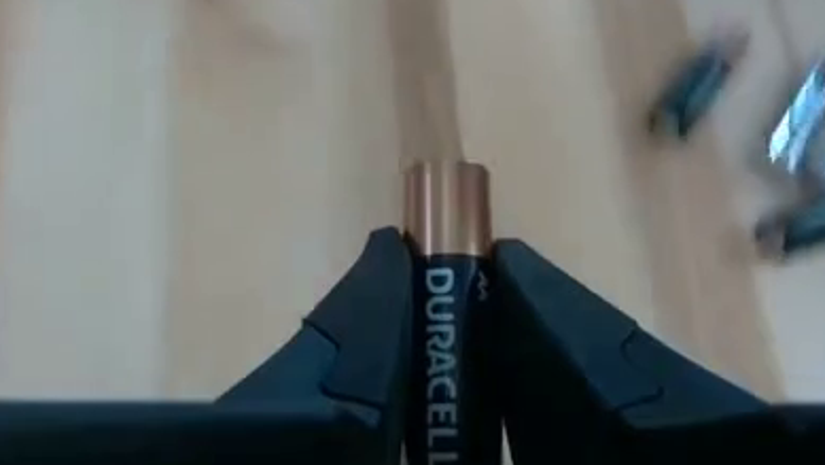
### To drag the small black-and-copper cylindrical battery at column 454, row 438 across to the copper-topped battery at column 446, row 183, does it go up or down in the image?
up

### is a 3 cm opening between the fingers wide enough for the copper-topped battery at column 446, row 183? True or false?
true

